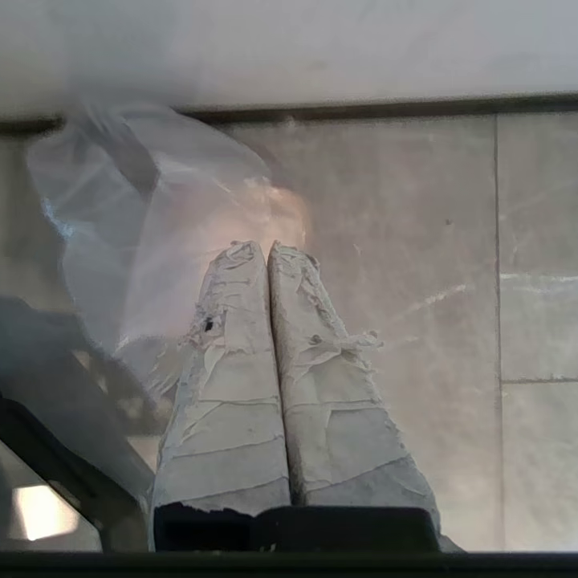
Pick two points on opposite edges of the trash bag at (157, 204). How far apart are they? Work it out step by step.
True span ≈ 22.8 cm
Edge pixels: (71, 295), (224, 135)
Span in pixels = √((224 − 71)² + (295 − 135)²) = 221 px
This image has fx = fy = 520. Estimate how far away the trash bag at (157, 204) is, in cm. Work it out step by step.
Distance = focal length × true span ÷ span in pixels = 520 × 22.8 ÷ 221 = 53.6 cm
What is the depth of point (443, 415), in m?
0.720
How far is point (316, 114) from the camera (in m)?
0.709
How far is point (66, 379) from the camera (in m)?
0.732
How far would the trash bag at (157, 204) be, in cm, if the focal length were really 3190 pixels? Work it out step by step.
Distance = focal length × true span ÷ span in pixels = 3190 × 22.8 ÷ 221 = 329.1 cm
